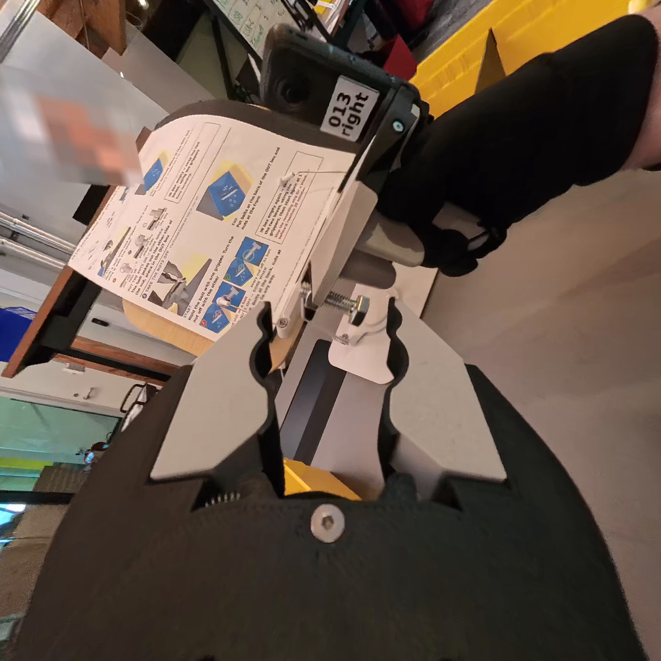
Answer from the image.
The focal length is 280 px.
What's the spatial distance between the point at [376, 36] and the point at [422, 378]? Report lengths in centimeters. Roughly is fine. 445 cm
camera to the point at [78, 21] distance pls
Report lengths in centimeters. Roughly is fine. 416 cm
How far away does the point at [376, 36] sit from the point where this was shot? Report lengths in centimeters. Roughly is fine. 307 cm
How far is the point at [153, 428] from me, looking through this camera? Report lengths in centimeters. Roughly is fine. 7 cm
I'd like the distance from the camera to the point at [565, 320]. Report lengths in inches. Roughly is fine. 11 in
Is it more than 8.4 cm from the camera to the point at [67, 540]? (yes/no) no
